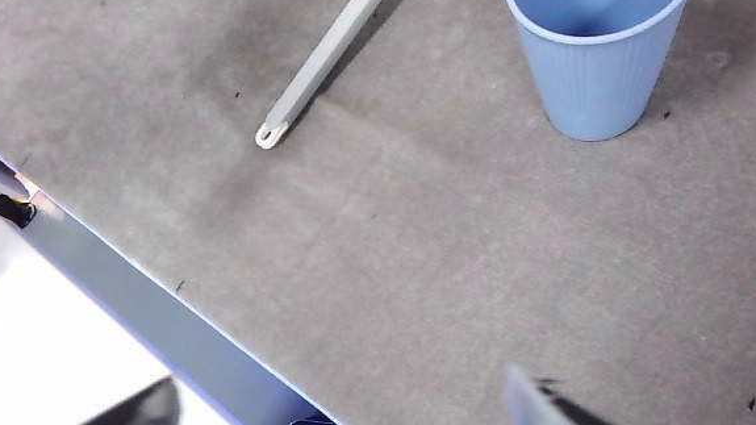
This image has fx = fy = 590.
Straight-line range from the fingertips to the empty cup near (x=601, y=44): 20.9 cm.
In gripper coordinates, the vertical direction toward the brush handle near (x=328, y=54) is up.
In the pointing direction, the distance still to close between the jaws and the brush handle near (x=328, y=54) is 34.6 cm.
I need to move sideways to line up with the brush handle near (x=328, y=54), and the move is 1.5 cm to the left.
